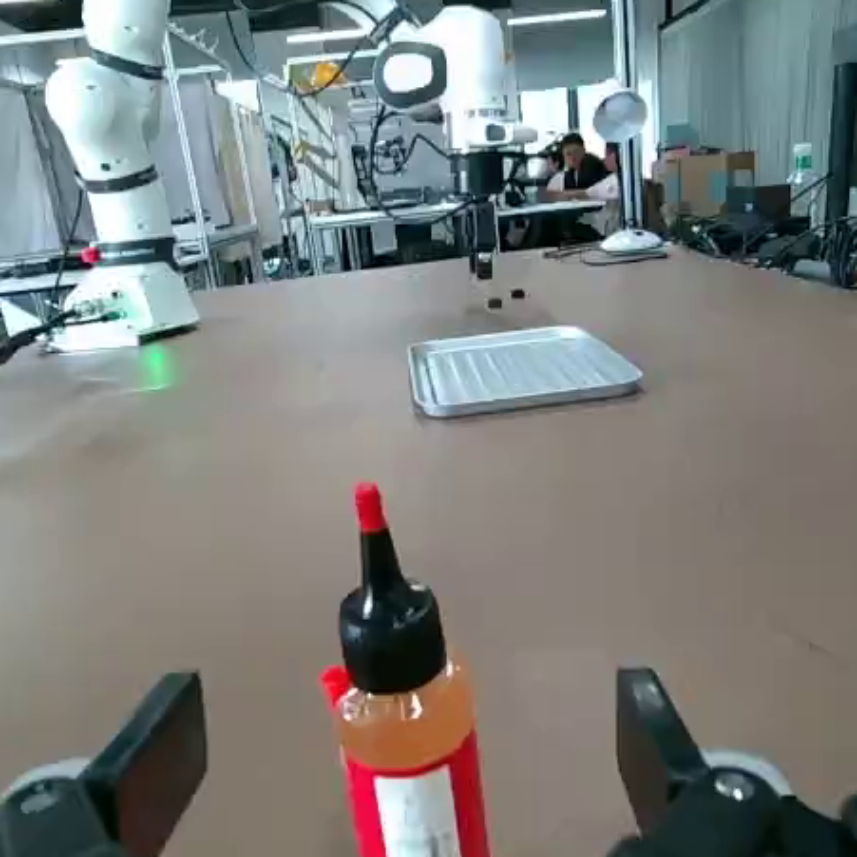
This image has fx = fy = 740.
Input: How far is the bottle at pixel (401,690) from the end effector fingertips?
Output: 0.005 metres.
